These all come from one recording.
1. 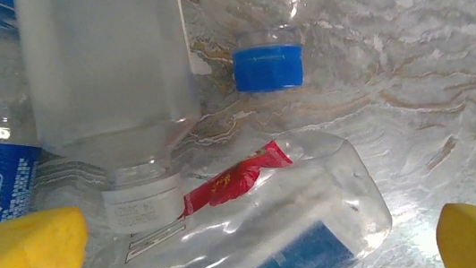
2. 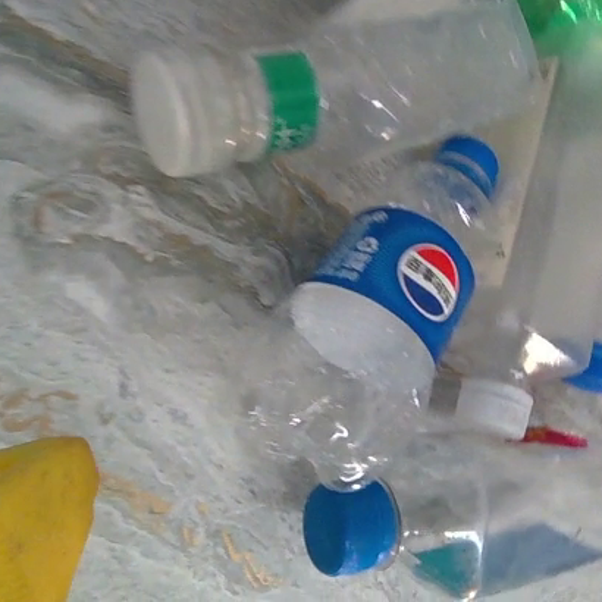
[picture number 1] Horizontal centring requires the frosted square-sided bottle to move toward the right.
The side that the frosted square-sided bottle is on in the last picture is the right.
